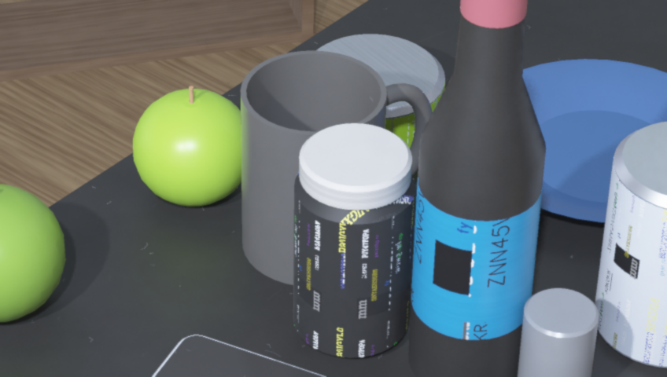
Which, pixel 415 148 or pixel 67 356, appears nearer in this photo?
pixel 67 356

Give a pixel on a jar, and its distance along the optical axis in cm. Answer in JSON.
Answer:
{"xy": [353, 240], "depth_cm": 101.2}

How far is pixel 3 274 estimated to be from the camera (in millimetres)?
1042

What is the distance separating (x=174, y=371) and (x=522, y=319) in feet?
0.58

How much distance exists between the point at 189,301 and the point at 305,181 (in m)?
0.13

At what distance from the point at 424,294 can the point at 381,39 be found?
0.856 ft

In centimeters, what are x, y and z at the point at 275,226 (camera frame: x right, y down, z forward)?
(-3.1, 2.0, 109.3)

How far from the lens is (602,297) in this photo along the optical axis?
1068 millimetres

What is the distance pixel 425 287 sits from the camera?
101.7 centimetres

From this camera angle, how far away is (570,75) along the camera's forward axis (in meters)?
1.25

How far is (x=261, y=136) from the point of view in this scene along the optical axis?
3.489ft

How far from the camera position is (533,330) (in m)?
1.01

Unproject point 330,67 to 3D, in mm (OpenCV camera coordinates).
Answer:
(-1, -65, 1111)

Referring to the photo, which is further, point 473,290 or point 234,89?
point 234,89

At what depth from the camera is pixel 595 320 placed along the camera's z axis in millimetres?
1011

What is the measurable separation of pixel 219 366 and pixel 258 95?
15.2 centimetres

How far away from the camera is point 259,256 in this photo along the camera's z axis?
1114 millimetres

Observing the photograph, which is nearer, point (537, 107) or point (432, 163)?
point (432, 163)
